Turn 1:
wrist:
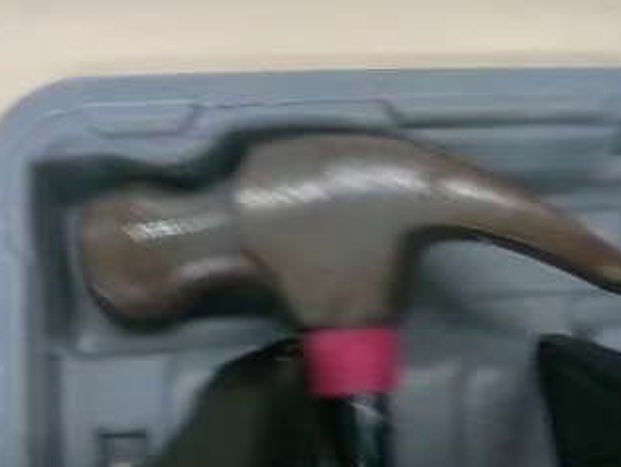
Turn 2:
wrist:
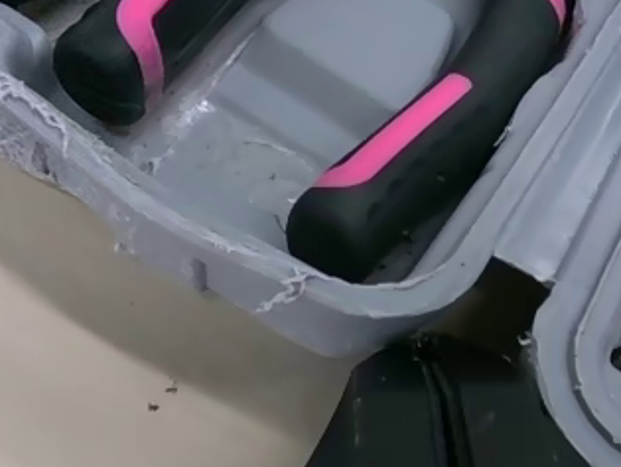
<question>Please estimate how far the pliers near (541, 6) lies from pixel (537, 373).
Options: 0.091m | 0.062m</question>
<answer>0.062m</answer>
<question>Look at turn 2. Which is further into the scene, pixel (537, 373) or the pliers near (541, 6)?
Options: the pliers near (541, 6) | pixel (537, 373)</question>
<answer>the pliers near (541, 6)</answer>
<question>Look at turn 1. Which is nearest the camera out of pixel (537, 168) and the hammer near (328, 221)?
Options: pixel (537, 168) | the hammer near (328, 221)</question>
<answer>the hammer near (328, 221)</answer>
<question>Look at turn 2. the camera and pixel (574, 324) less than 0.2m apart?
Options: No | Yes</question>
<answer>Yes</answer>
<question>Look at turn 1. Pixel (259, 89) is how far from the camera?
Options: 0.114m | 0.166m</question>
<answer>0.114m</answer>
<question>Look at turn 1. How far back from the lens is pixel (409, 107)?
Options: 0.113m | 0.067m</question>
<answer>0.113m</answer>
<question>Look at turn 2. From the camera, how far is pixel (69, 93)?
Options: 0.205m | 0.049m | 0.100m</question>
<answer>0.100m</answer>
